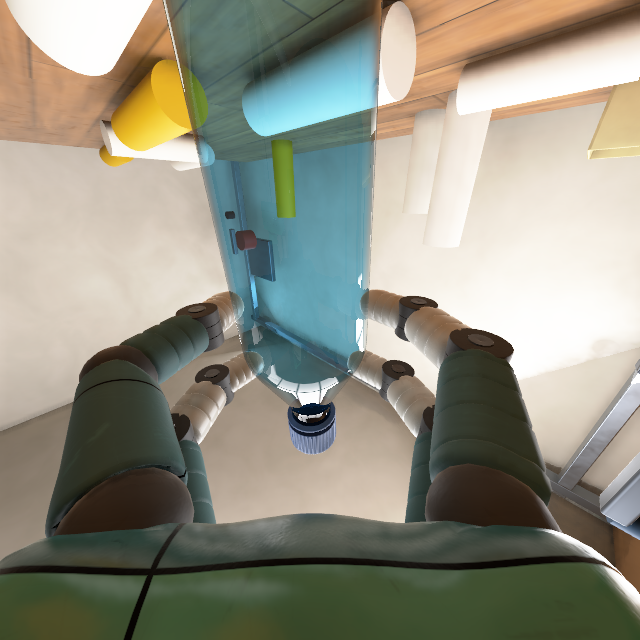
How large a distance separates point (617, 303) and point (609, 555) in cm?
106.3

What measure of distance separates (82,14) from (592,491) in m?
1.997

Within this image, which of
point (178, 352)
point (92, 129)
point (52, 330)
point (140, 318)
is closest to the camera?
point (178, 352)

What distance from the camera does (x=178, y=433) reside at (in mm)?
90

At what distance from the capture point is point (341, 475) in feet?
4.326

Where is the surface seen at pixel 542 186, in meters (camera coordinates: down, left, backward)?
(-0.496, -0.827, -0.908)

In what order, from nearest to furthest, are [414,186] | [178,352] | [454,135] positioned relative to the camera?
[178,352]
[454,135]
[414,186]

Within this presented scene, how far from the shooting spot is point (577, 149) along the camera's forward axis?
2.699 ft

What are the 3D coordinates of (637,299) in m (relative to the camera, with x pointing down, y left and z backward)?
(-0.071, -1.093, -0.840)

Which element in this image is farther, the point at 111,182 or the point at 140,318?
the point at 140,318

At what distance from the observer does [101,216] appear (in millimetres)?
1611

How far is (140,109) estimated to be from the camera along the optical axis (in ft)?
1.655

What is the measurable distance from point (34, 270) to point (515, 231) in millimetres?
2574

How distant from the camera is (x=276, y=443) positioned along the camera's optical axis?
1492mm

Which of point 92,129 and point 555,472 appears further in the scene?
point 555,472

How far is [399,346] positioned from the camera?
5.223 feet

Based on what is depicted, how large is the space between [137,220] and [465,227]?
82.48 inches

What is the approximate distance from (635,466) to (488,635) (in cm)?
46.3

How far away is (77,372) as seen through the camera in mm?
1774

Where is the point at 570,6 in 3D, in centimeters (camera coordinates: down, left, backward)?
(-41.7, -33.3, -32.4)

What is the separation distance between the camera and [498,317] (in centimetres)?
114.7

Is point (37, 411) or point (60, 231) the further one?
point (37, 411)

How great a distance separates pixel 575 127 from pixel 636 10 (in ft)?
2.201
